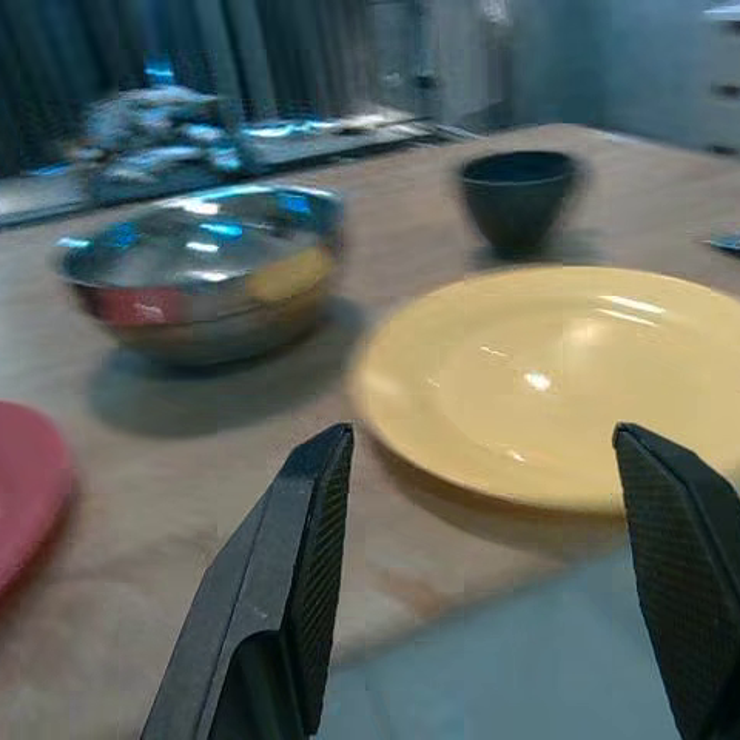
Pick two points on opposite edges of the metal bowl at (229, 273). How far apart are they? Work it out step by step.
Physical span ≈ 15.0 cm
Opposite edges: (82, 306), (343, 248)
Span in pixels = √((343 − 82)² + (306 − 248)²) = 267 px
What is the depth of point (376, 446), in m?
0.284
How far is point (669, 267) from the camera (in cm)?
42.8
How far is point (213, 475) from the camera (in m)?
0.284
